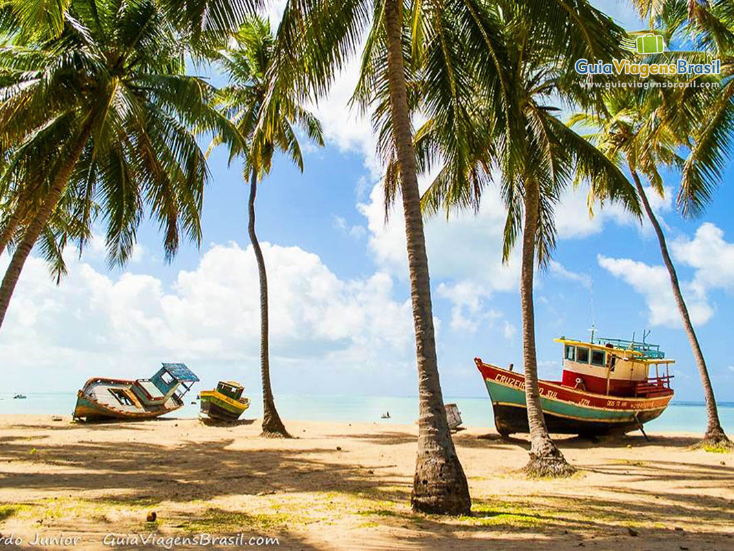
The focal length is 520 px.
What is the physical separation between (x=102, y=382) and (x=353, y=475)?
1782cm

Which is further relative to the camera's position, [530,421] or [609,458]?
[609,458]

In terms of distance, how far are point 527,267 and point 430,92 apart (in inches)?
190

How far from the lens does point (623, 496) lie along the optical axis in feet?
28.7

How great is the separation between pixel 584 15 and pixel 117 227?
12262 millimetres

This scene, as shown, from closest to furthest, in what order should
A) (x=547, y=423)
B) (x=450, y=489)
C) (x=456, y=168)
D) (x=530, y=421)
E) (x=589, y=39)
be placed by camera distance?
(x=450, y=489)
(x=589, y=39)
(x=456, y=168)
(x=530, y=421)
(x=547, y=423)

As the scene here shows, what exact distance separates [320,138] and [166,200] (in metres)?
9.90

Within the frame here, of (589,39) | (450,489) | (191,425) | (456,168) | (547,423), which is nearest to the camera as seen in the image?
(450,489)

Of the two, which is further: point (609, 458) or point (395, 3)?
point (609, 458)

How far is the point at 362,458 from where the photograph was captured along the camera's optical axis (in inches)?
507

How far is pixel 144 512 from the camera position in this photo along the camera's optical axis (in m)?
6.59

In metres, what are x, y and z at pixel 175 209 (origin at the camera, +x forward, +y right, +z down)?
(14.06, -5.28, -1.83)

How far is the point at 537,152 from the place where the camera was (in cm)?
1187

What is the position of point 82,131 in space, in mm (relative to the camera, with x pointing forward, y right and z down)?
(11765, -6614, -3345)

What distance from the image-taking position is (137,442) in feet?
49.4

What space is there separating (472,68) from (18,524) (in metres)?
9.82

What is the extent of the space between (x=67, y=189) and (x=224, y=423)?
11.9m

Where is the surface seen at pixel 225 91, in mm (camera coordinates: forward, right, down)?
(18804, -5194, -6768)

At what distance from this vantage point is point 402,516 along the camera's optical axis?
21.7ft

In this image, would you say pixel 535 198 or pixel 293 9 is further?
pixel 535 198

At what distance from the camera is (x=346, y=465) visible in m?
11.7

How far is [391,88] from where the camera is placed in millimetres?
8219

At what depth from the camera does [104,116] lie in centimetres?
1071
